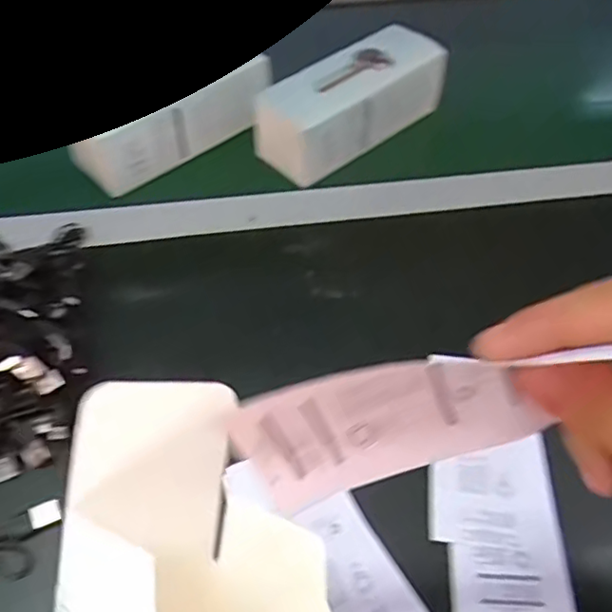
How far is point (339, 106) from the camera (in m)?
0.50
